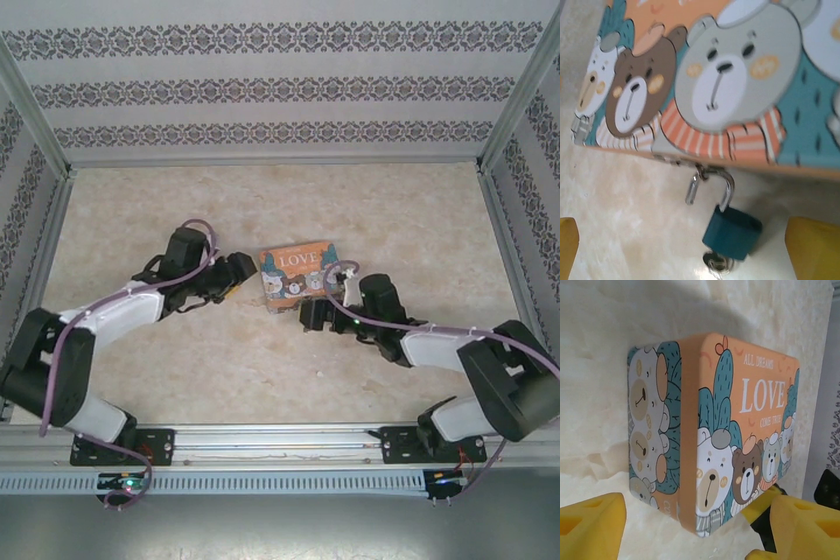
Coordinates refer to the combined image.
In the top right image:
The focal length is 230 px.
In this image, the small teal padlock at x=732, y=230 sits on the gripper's right.
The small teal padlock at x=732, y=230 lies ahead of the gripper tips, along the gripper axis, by 13 mm.
